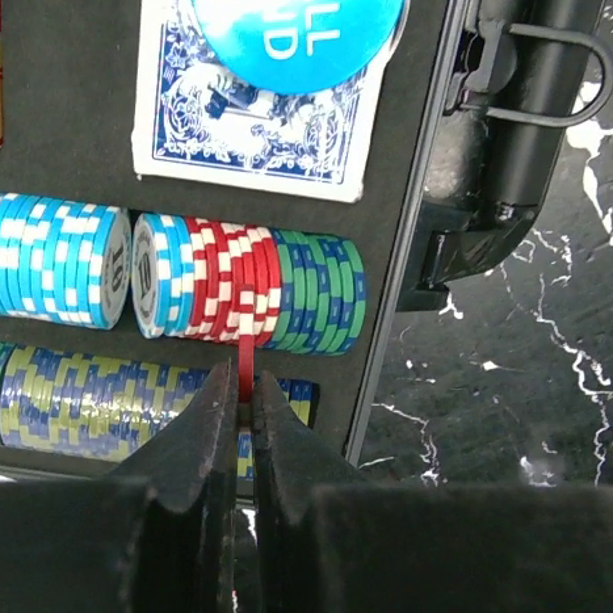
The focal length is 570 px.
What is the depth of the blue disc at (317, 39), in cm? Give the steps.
Physical span: about 4.3 cm
Edges: (205, 39), (387, 39)
Apparent span = 387 - 205 = 182 px
Distance from the camera = focal length * physical span / apparent span = 570 * 4.3 / 182 = 13.5 cm
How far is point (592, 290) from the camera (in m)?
0.230
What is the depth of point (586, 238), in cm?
22.2
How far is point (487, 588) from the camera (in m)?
0.030
